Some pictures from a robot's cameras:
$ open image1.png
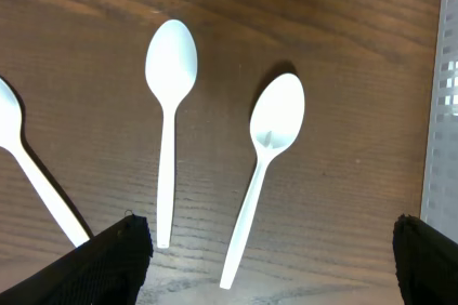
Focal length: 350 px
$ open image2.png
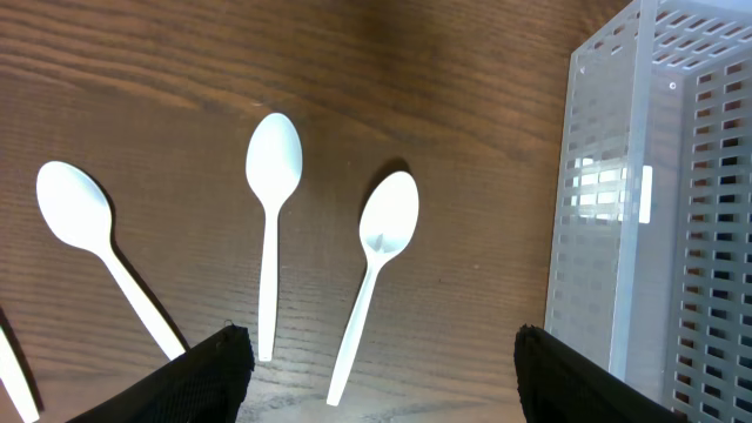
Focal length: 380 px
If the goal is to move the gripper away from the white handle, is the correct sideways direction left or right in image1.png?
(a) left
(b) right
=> (b)
